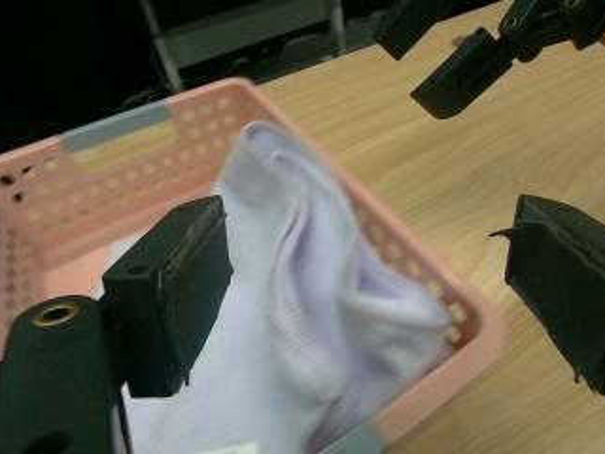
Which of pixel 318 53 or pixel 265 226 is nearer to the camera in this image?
pixel 265 226

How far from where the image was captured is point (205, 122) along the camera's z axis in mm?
348

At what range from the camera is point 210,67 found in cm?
207.4

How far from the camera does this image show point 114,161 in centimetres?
43.9

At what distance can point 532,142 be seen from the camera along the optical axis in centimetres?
36.6

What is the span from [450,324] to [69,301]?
140 mm

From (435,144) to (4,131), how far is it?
1735 mm

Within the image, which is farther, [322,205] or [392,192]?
[392,192]

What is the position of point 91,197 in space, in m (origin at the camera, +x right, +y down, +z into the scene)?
(-0.166, -0.023, 0.341)

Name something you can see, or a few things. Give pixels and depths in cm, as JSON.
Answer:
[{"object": "cloth", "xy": [316, 313], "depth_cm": 18.7}]

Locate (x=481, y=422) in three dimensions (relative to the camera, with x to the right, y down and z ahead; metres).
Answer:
(0.092, 0.101, 0.203)

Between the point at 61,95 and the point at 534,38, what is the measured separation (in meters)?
1.838

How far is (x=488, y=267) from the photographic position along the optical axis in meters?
0.273

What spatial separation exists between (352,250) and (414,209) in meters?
0.151

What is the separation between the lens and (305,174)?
0.776 feet

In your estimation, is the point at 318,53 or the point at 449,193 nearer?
the point at 449,193

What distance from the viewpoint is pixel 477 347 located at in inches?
5.77

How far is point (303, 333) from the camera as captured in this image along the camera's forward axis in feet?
0.595
